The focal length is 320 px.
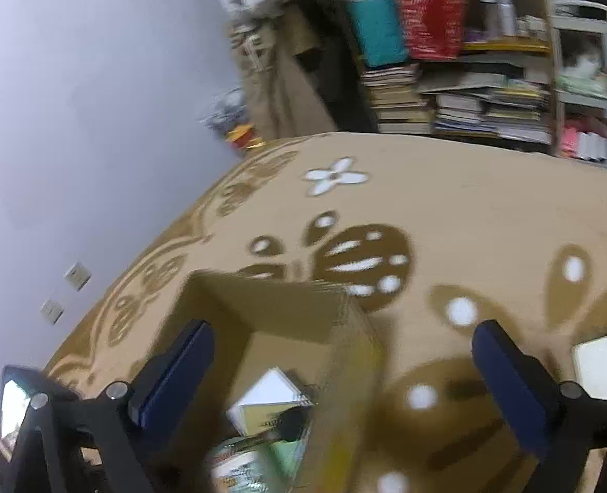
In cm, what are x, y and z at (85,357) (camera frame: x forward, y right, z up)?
(43.1, -37.7, -19.0)

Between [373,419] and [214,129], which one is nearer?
[373,419]

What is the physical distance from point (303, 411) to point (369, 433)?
5.7 centimetres

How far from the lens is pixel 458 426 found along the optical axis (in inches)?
7.56

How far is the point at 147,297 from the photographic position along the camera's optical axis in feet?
1.51

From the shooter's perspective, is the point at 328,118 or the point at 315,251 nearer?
the point at 315,251

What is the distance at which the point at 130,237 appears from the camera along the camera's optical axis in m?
1.19

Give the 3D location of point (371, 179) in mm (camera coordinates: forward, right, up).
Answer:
(424, 92, 92)

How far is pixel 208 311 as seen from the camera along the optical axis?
0.27m

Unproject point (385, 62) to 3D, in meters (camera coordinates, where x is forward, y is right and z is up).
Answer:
(0.917, 0.258, 0.614)

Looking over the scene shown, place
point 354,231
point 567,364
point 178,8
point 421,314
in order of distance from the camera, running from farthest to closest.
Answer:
point 178,8
point 354,231
point 421,314
point 567,364

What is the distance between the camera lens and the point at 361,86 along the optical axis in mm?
1058

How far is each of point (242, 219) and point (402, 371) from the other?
330 millimetres

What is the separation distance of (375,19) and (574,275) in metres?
0.92

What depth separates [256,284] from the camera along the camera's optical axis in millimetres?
229

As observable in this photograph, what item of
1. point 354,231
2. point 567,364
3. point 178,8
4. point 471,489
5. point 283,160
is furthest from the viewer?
point 178,8

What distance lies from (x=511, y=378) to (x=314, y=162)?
0.49 metres

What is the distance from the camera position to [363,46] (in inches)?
35.65

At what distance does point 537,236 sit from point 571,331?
10.9 cm

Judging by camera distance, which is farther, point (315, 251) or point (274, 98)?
point (274, 98)

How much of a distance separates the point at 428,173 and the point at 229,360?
328 millimetres

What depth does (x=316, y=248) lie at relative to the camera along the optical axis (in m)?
0.37

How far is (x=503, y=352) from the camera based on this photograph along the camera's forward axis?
0.08 meters
